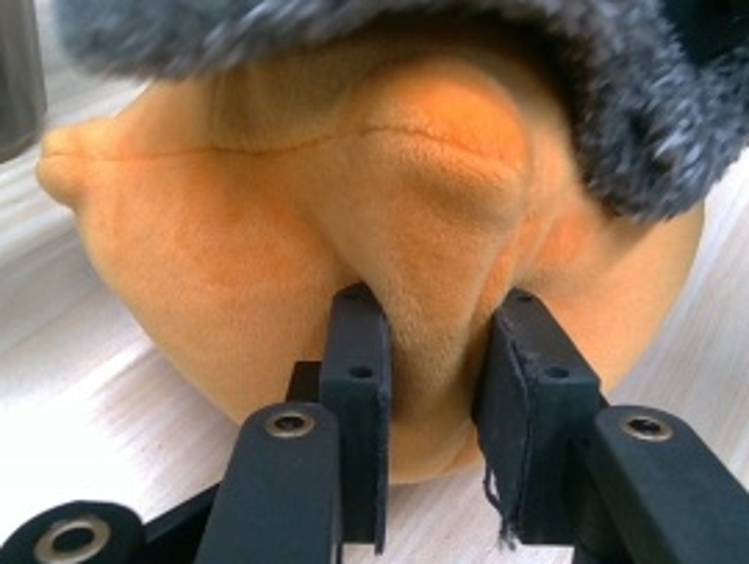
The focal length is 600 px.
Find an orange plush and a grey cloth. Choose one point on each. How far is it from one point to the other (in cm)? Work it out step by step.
Orange plush: at (356, 159), depth ≈ 8.1 cm
Grey cloth: at (672, 109), depth ≈ 9.6 cm
Gap across the image ≈ 5.1 cm
Depth gap = 9.6 - 8.1 = 1.5 cm
Distance = sqrt(gap across the image^2 + depth gap^2) = sqrt(5.1^2 + 1.5^2) = 5.3 cm
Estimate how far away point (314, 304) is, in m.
0.098
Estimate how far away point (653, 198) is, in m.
0.097
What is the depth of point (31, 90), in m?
0.196
